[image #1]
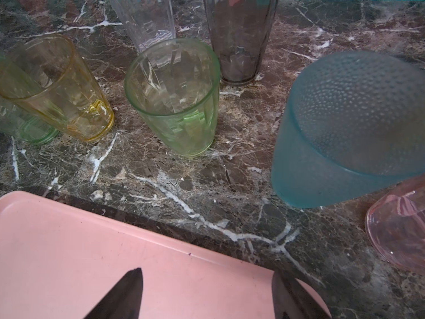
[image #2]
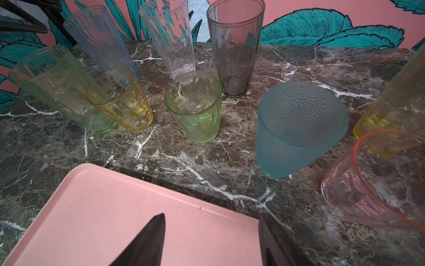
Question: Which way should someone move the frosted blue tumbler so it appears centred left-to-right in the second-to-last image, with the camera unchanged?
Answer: Left.

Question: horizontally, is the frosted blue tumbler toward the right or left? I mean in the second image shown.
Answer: Right.

